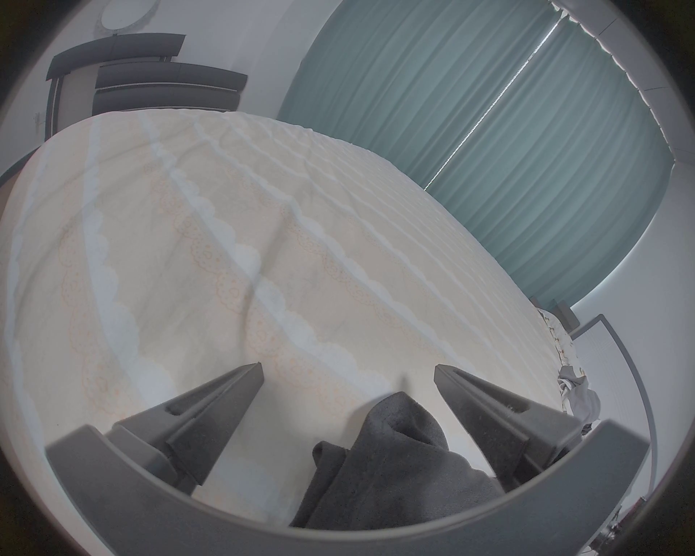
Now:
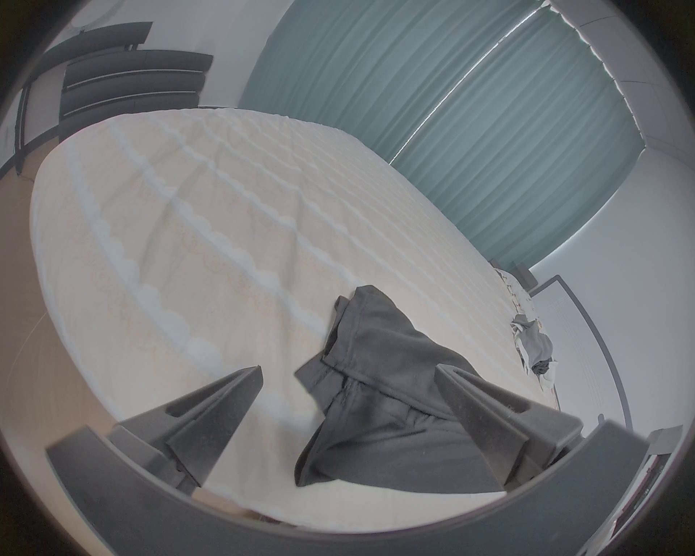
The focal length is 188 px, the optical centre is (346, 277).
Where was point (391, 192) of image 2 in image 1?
[430, 218]
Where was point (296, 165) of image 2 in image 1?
[305, 173]
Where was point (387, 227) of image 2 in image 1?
[429, 264]
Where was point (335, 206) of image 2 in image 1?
[353, 229]
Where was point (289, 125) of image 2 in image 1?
[312, 137]
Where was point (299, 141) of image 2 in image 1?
[319, 151]
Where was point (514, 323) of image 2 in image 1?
[561, 378]
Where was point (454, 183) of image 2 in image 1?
[493, 212]
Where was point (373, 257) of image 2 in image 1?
[408, 320]
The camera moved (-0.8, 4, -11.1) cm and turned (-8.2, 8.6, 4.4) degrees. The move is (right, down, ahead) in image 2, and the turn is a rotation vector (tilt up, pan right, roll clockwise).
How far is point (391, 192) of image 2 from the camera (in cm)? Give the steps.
In image 1: (430, 218)
Lens distortion: small
With the camera's turn undone = (430, 218) rotated by (8.2, -8.6, -4.4) degrees = (396, 186)
Parallax in y = 186 − 192 = -6 px, too small to triangulate
Estimated depth ≈ 60.5 cm
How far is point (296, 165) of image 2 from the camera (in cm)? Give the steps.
In image 1: (305, 173)
Lens distortion: too large to triangulate
Estimated depth ≈ 31.5 cm
